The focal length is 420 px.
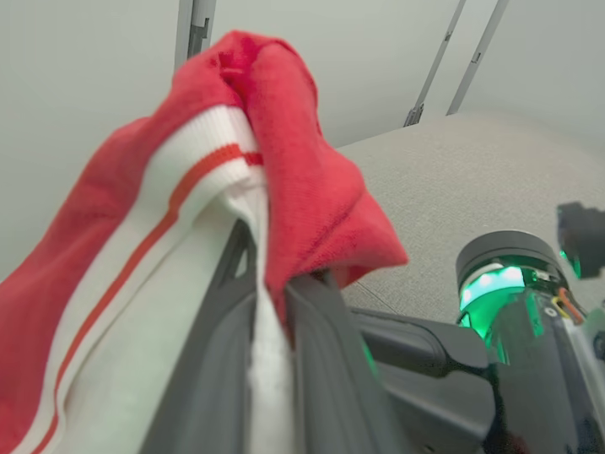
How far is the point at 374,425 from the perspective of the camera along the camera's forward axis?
59 mm

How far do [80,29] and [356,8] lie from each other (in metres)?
0.672

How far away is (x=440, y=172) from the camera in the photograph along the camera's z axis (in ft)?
2.277

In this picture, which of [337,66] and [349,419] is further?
[337,66]

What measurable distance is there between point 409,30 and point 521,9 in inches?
15.13

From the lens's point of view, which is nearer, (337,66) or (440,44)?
(337,66)

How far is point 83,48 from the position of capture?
1.729 ft

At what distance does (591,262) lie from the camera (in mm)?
88

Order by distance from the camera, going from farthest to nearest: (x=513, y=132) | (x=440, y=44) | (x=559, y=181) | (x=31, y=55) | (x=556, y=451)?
(x=440, y=44) → (x=513, y=132) → (x=559, y=181) → (x=31, y=55) → (x=556, y=451)

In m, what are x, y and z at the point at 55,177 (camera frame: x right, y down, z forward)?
(-0.378, -0.075, 0.602)

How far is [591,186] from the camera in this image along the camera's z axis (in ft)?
2.642

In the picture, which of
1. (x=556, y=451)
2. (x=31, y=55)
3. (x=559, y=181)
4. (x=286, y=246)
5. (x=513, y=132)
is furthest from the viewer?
(x=513, y=132)

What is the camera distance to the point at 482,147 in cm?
85.1

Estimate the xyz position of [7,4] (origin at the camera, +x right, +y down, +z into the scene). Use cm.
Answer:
(-34.3, -25.8, 43.2)

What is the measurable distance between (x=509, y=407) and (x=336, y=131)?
1150mm

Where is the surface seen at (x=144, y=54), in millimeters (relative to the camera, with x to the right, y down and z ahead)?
(-244, -267, 604)

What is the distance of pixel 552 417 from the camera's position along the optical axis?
10.8 cm

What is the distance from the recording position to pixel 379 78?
1.237 meters

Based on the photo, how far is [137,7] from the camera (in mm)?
553

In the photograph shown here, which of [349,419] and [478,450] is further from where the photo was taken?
[478,450]

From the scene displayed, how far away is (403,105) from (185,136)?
1515mm

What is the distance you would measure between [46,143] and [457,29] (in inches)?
54.94
